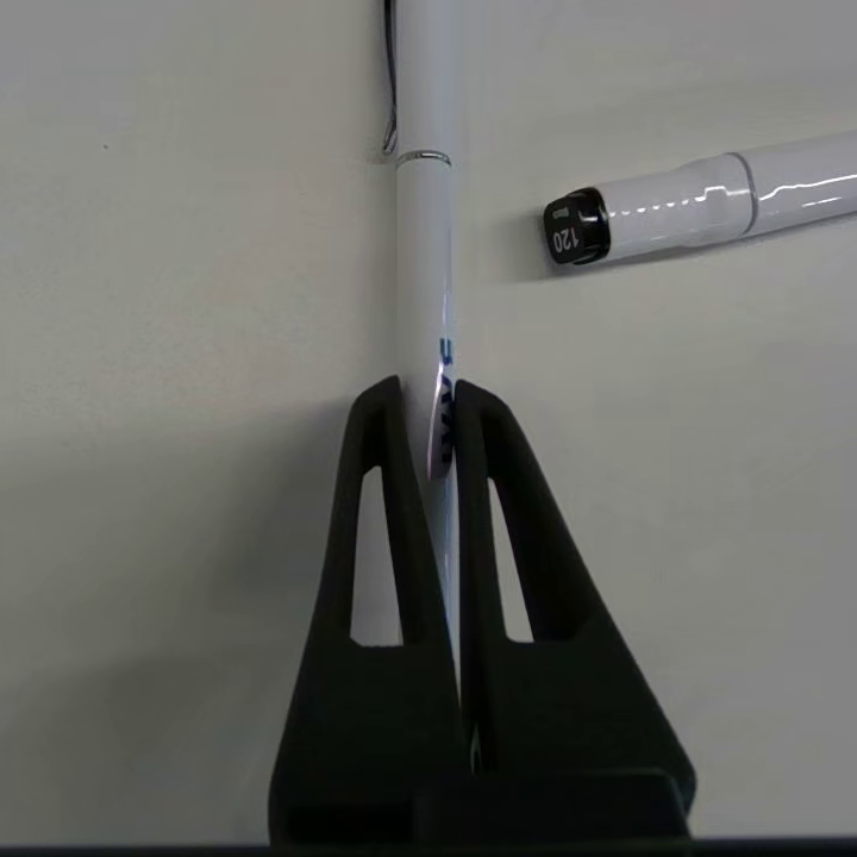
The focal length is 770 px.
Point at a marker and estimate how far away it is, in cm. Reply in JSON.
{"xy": [754, 192], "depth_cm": 14.2}
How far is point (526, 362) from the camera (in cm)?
14.1
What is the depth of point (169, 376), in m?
0.12
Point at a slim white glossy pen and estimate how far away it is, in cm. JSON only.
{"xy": [420, 37], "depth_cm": 13.5}
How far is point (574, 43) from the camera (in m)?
0.15
